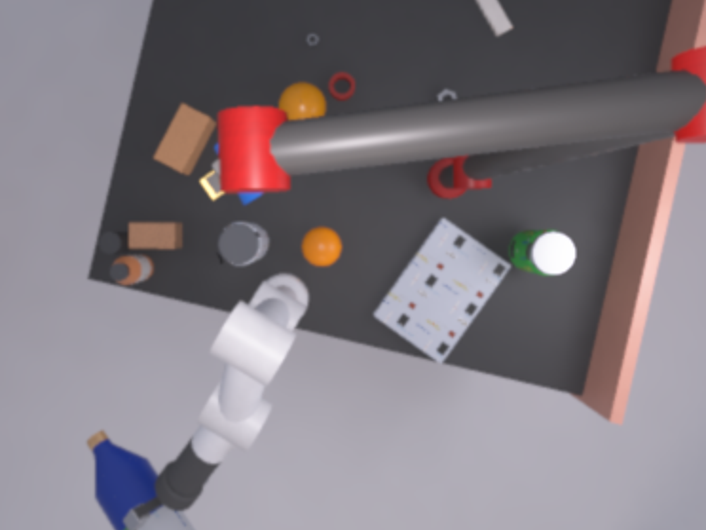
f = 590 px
> Can you estimate how far the box seen at (185, 139) is from the jar seen at (243, 244)?
1: 8.6 centimetres
2: 14.1 centimetres
3: 23.1 centimetres
4: 37.9 centimetres
3
> ok so the jar seen at (243, 244) and the surface at (665, 97), which one is further away from the camera in this shot
1: the jar seen at (243, 244)
2: the surface at (665, 97)
1
> Let me know the depth of the surface at (481, 246).
1: 107.6 centimetres
2: 228.8 centimetres
1
> Tell me the distance from the viewpoint to the surface at (124, 78).
1: 173.4 centimetres
2: 109.0 centimetres
1
> How far does the camera sit from the box seen at (185, 139)?
1: 31.0 centimetres
2: 67.8 centimetres
3: 100.3 centimetres
4: 45.8 centimetres
3
> Could you estimate how far the surface at (399, 173) is from the camera?
1: 178.0 centimetres
2: 65.3 centimetres
3: 107.8 centimetres
4: 39.6 centimetres
3
> Please compute the straight-line distance between the surface at (350, 78) and the surface at (334, 253).
1: 15.2 centimetres
2: 31.8 centimetres
2
> Depth of the surface at (350, 78) from the viewer?
1: 104.5 centimetres
2: 180.5 centimetres
1
